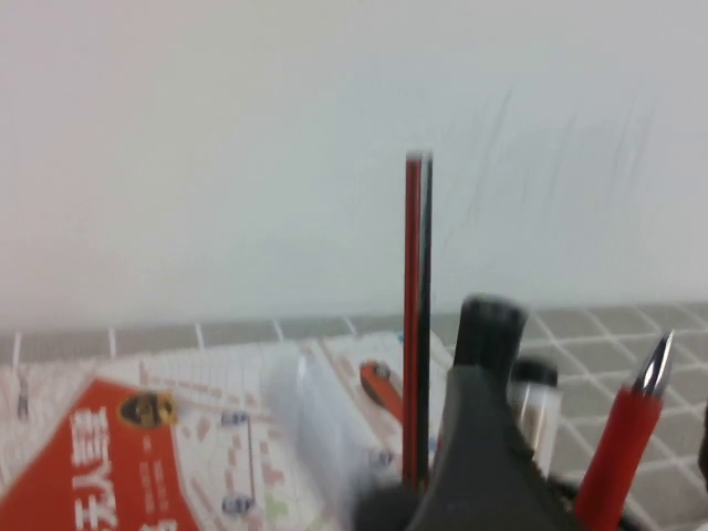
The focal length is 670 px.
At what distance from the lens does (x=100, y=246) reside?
1.189 ft

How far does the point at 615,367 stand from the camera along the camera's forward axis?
45.6 centimetres

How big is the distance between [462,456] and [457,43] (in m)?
0.333

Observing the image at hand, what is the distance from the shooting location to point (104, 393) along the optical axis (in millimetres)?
349

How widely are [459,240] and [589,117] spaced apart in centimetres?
10.9

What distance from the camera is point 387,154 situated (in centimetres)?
39.3

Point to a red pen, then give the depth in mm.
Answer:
[626, 441], 170 mm

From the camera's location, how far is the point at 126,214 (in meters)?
0.358

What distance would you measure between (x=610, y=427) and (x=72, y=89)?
278mm

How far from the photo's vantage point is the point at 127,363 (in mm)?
375

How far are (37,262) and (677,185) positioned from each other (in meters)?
0.411

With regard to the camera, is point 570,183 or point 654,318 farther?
point 654,318

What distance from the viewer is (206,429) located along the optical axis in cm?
32.3

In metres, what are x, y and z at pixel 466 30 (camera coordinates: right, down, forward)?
(0.065, -0.134, 0.369)

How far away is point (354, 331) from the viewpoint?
432 millimetres

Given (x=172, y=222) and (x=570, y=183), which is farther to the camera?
(x=570, y=183)

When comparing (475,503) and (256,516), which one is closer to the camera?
(475,503)

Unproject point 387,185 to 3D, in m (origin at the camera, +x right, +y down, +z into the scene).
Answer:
(0.025, -0.054, 0.405)
